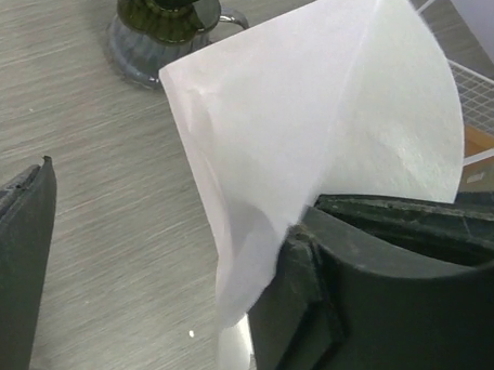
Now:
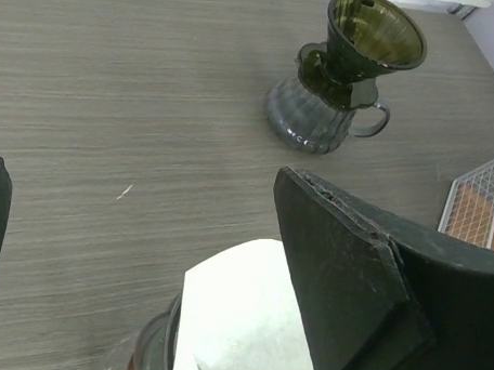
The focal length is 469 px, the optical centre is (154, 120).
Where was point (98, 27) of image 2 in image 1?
out of view
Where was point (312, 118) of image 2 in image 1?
[154, 55]
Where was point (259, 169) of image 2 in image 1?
[112, 125]
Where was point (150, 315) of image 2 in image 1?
hidden
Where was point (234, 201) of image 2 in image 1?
[85, 174]
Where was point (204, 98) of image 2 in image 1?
[33, 56]
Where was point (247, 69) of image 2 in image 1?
[84, 1]
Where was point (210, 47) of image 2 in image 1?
out of view
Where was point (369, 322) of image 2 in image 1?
on the gripper
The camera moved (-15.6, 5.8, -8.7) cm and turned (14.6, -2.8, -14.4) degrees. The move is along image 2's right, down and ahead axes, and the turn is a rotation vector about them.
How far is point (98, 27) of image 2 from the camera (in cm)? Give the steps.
Match in image 1: out of view, so can't triangulate
Depth ≈ 58.7 cm
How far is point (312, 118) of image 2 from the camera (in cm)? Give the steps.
Match in image 1: (154, 55)
Lens distortion: small
Corrected for the turn = (154, 55) rotated by (-14.6, 2.8, 14.4) degrees = (178, 179)
Disparity in x = 178 - 312 = -134 px
Pixels from centre = 178 - 154 = 24 px
Depth = (focal length * move right - pixels from centre * move ahead) / disparity = (469 * (-15.6) - 24 * (-8.7)) / (-134) = (-7316.4 - (-208.8)) / (-134) = -7107.6 / (-134) = 53.0 cm
